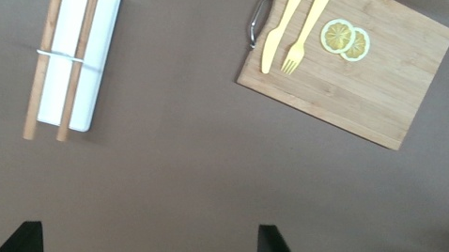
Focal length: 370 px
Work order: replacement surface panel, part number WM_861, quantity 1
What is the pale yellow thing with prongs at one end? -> It is a fork.
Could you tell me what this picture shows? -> A plain grey-brown surface is seen from above, with a wooden board holding pale yellow cutlery and citrus slices at the upper right, a white object with two wooden sticks at the upper left, and dark gripper tips at the bottom edge.
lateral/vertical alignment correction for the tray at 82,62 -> Left: 12.1 centimeters, up: 9.5 centimeters
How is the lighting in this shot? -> Soft and fairly even
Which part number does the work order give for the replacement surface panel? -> The part number given is WM_861.
